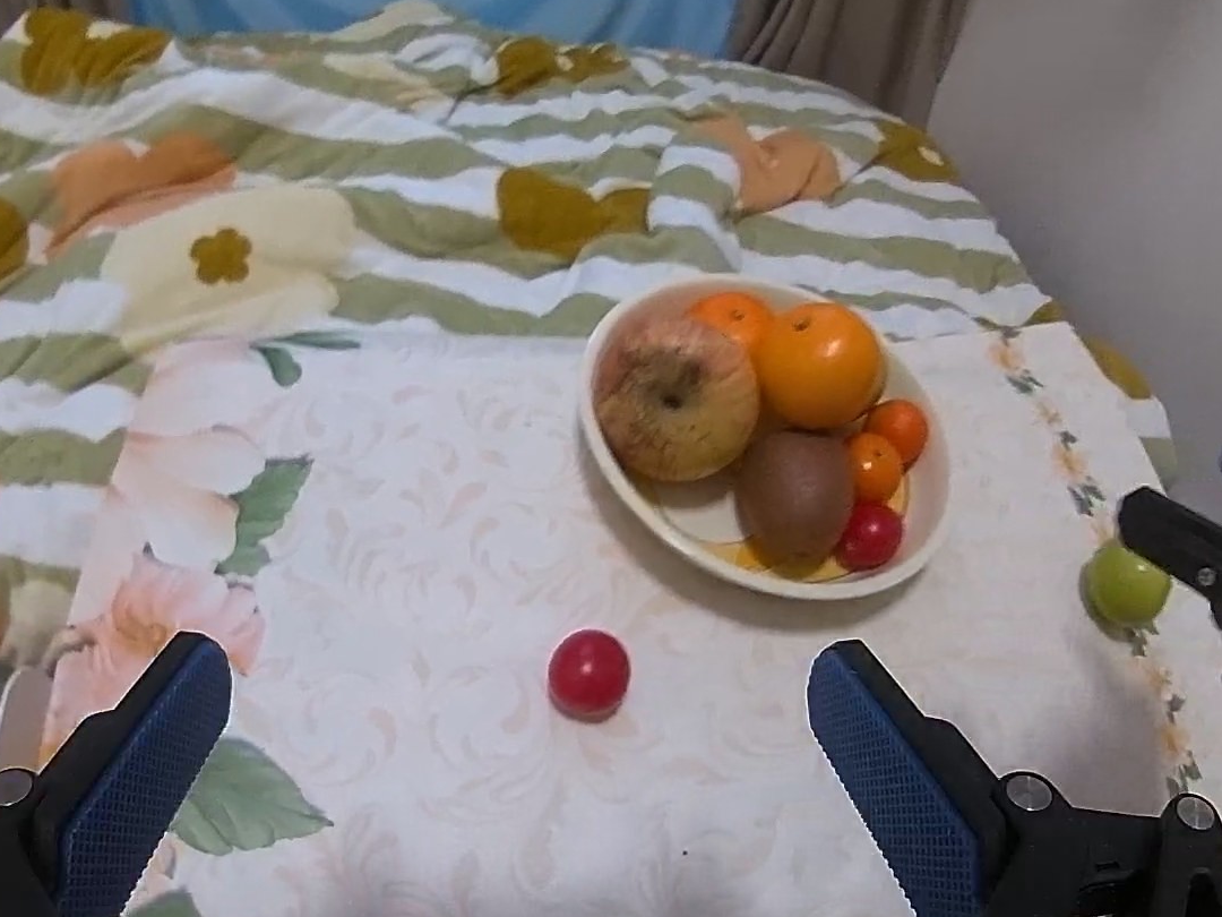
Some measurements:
width across the small red tomato at <586, 677>	30 millimeters
3D distance between the small red tomato at <586, 677> and the green fruit at <1115, 585>	293 millimeters
